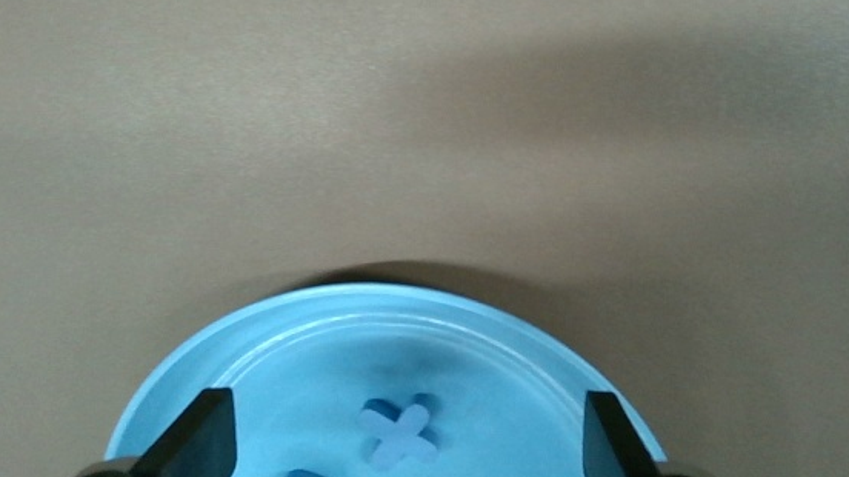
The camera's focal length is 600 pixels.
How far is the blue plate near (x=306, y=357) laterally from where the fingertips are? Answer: 0.037 meters to the left
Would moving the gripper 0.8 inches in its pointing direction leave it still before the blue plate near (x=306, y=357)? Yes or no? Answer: yes
